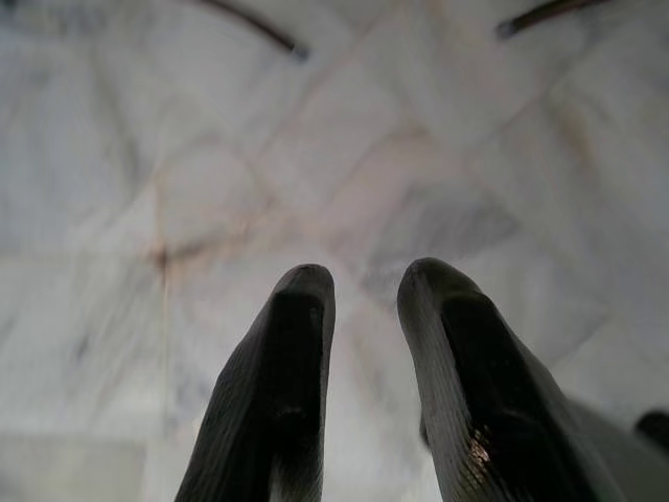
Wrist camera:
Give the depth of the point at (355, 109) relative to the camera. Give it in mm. 760 millimetres
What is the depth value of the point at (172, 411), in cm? 70.6 centimetres
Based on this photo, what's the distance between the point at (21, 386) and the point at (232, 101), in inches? 25.7 inches
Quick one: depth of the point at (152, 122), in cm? 79.7 centimetres
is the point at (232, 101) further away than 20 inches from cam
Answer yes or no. yes
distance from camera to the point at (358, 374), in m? 0.650 metres
